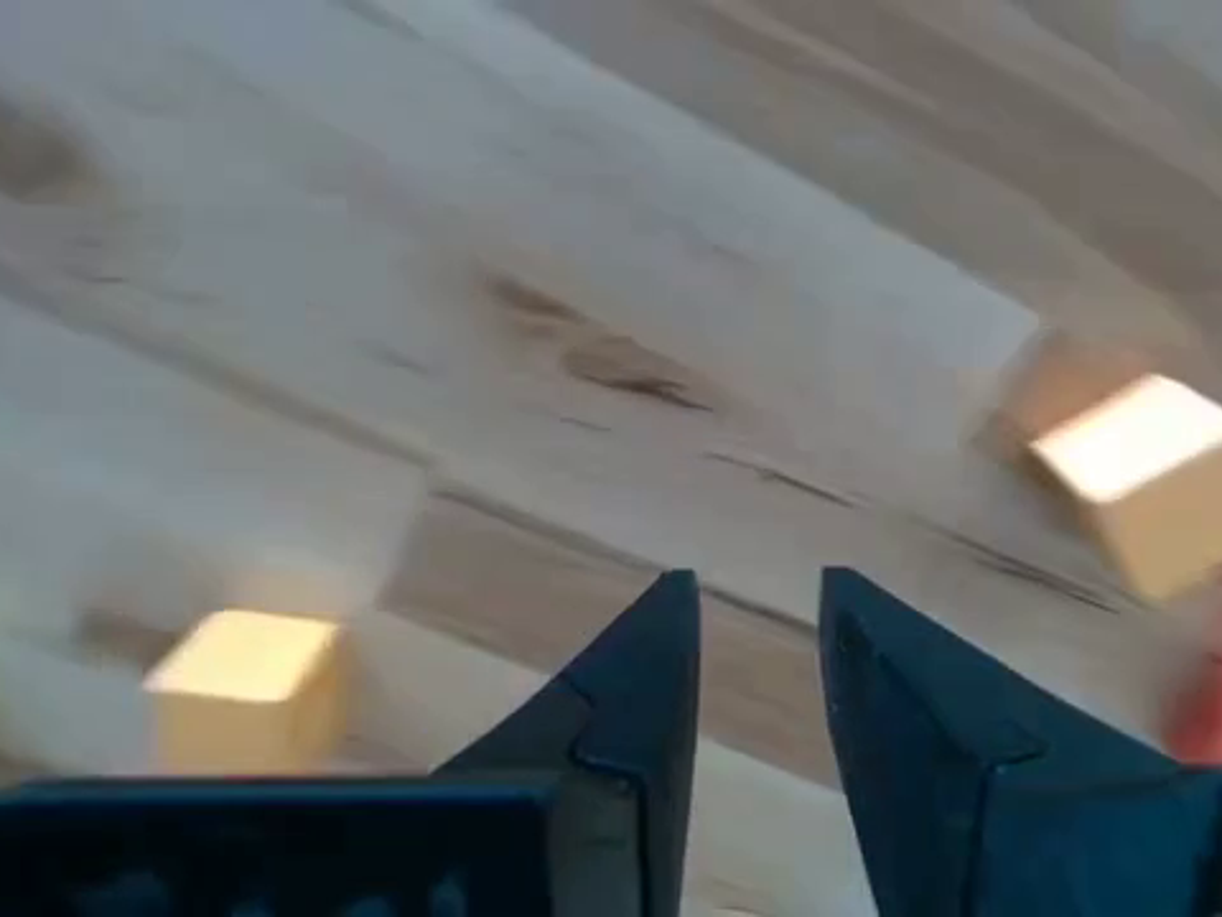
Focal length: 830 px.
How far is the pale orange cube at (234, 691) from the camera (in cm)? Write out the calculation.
True size ~ 4.3 cm
Edges: (151, 691), (344, 691)
Apparent size = 344 - 151 = 193 px
Distance from the camera = focal length * true size / apparent size = 830 * 4.3 / 193 = 18.5 cm
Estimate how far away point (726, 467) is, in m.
0.189
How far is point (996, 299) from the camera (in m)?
0.174
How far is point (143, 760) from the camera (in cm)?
22.2
